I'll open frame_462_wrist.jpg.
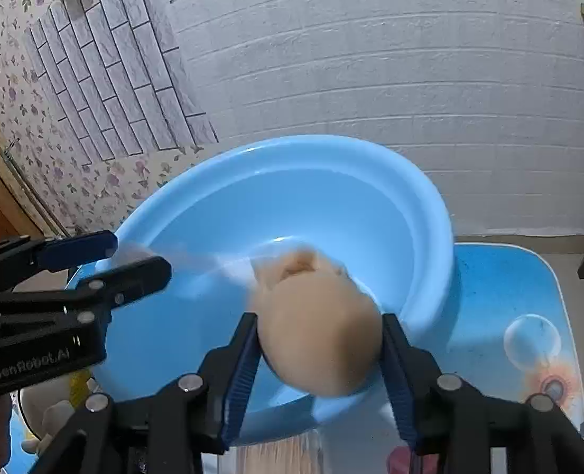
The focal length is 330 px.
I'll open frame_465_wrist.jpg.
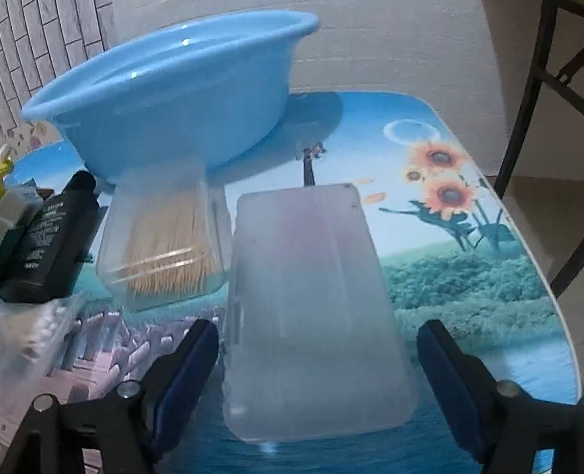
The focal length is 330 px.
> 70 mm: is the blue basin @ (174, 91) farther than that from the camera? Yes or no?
yes
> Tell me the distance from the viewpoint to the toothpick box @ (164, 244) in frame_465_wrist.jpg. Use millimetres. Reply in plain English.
Looks like 143 mm.
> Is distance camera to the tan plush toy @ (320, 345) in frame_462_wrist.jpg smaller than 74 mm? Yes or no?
no
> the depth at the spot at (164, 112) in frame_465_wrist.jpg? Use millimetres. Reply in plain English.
I'd say 167 mm.
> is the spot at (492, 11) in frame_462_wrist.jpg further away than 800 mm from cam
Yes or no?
no
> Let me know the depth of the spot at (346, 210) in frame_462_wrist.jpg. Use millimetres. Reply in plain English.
269 mm.
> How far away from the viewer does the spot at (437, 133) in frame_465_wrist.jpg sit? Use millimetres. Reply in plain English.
Roughly 244 mm.
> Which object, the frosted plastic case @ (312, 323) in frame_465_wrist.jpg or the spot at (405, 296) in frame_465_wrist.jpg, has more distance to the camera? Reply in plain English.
Farther: the spot at (405, 296) in frame_465_wrist.jpg
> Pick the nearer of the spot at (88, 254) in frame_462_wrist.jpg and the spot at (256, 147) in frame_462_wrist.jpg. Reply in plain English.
The spot at (88, 254) in frame_462_wrist.jpg.
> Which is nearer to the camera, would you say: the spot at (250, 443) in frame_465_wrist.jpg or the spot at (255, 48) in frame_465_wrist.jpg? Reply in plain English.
The spot at (250, 443) in frame_465_wrist.jpg is in front.
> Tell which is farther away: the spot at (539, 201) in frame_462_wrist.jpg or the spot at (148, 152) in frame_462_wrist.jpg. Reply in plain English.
That's the spot at (148, 152) in frame_462_wrist.jpg.
